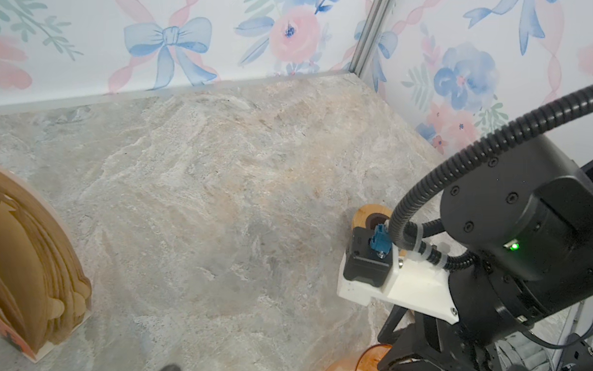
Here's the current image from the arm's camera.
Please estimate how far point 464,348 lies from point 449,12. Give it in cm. 73.0 centimeters
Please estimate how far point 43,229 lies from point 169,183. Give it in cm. 18.0 centimeters
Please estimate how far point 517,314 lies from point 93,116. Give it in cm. 58.4 centimeters
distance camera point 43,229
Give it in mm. 326 millimeters
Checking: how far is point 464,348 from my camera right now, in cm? 22.5 centimeters
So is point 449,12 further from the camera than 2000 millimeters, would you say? no
